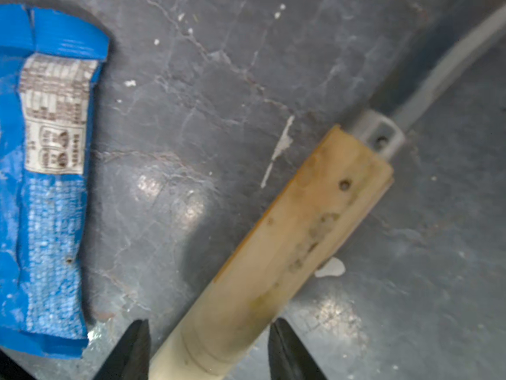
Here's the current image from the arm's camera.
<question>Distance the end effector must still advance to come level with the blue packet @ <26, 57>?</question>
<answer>approximately 4.5 centimetres</answer>
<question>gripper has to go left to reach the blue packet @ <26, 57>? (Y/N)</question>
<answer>Y</answer>
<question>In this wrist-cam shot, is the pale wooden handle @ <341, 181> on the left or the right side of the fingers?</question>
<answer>right</answer>
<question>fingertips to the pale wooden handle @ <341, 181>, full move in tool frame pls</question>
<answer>3.6 centimetres right, 4.8 centimetres up, 1.0 centimetres forward</answer>
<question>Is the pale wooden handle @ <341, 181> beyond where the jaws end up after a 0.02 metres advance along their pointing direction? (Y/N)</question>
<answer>N</answer>
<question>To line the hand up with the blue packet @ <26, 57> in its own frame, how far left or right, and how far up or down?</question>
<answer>6.6 centimetres left, 7.5 centimetres up</answer>
